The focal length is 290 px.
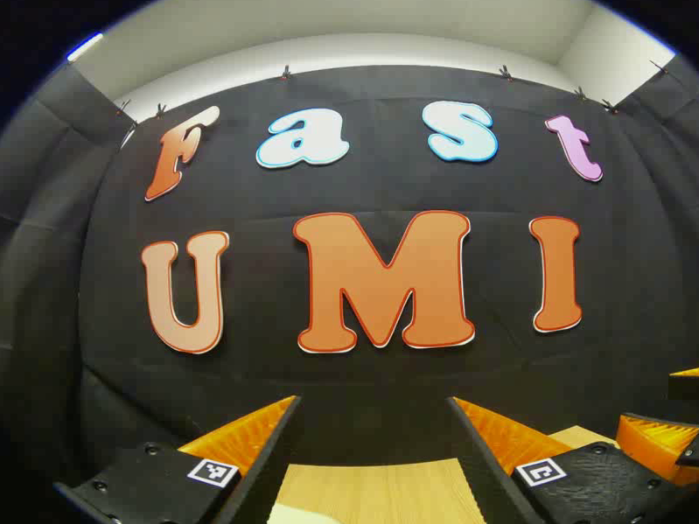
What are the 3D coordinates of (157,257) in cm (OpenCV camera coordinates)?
(-54.2, -2.8, 65.5)

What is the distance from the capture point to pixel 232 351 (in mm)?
616

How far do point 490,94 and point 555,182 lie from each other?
0.39m

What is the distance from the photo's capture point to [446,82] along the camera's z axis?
2.253 feet

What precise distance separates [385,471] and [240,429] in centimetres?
75.8

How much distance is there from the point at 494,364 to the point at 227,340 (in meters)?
0.67

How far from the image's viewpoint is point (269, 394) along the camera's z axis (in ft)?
1.98

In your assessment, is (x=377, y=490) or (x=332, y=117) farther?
(x=332, y=117)

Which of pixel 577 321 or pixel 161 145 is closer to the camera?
pixel 577 321

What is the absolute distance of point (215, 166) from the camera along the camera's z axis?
681mm

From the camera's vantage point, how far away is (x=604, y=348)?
0.51 metres

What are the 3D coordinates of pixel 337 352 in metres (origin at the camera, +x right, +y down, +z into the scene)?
(-0.031, 0.236, 0.613)

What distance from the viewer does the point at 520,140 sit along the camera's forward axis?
639mm

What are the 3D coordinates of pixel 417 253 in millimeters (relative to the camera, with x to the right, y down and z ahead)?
(155, -24, 626)

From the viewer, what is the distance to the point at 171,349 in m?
0.62

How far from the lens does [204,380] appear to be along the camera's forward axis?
23.99 inches

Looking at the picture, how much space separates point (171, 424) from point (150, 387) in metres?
0.15

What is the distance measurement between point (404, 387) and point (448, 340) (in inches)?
6.62

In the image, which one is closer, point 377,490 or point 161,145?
point 377,490

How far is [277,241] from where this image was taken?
25.26 inches

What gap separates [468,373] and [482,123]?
2.582 feet
